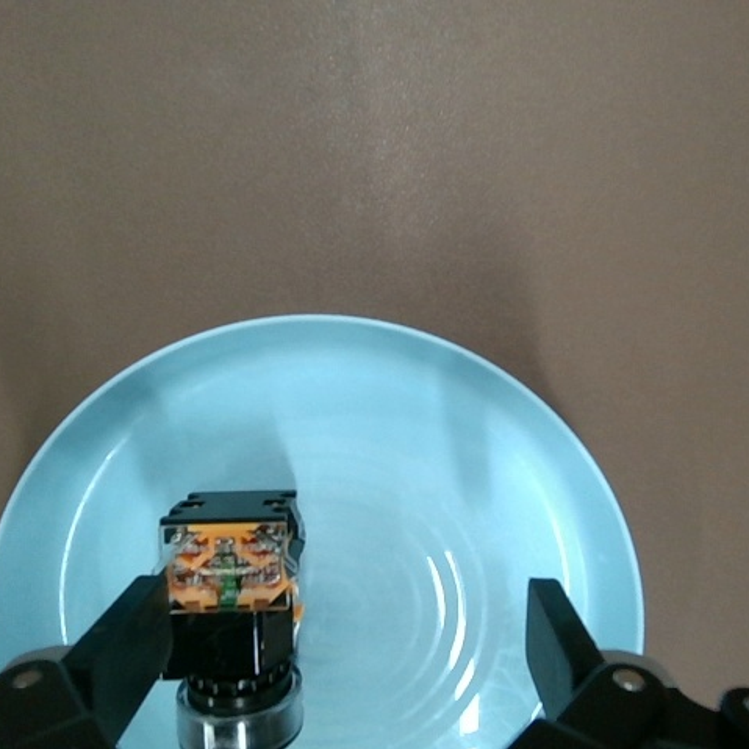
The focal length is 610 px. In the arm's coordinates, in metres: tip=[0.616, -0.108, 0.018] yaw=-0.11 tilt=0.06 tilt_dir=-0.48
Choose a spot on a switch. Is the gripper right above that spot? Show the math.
Switch: pixel (233, 594)
Where the gripper would land: (349, 578)
Offset right in the image: about -0.029 m
Offset up in the image: about 0.008 m, after correcting for the viewing angle (in raw pixels, the point is below the landing spot)
Image right, in the arm's axes = (cos(yaw), sin(yaw)) = (cos(-0.11), sin(-0.11)) = (0.994, -0.110)
Image up, in the arm's axes = (-sin(yaw), cos(yaw)) = (0.110, 0.994)
Move = offset right * image right + offset up * image up = -0.029 * (0.994, -0.110) + 0.008 * (0.110, 0.994) = (-0.028, 0.011) m
New position = tip + move = (0.616, -0.108) + (-0.028, 0.011) = (0.588, -0.097) m
Length of the move = sqrt((-0.028)^2 + 0.011^2) = 0.030 m
Lined up (within 0.02 m)? 0.030 >= 0.02, so no
